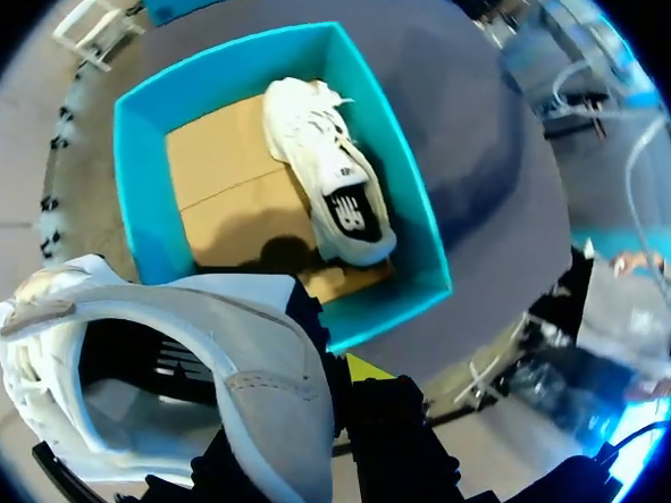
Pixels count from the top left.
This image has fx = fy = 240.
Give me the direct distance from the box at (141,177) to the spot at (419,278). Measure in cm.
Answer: 37.1
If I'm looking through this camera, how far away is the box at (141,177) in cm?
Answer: 20.9
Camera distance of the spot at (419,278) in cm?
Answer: 29.2
